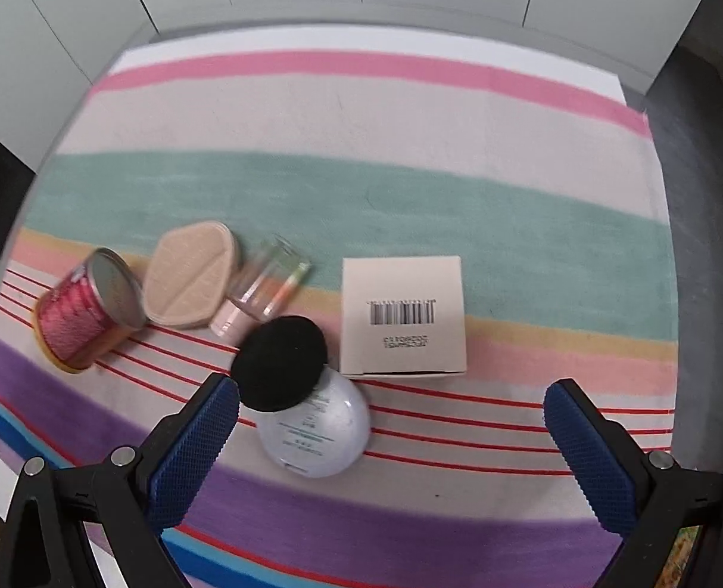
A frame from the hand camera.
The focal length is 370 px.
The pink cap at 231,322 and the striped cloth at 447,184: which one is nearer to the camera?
the pink cap
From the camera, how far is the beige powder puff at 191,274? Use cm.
about 18.8 centimetres
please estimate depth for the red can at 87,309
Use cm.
about 15.7 centimetres
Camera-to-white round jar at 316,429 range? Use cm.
about 16.3 centimetres
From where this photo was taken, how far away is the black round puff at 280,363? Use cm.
about 16.3 centimetres
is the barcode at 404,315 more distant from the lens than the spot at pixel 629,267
no
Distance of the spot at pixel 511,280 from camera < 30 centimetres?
yes
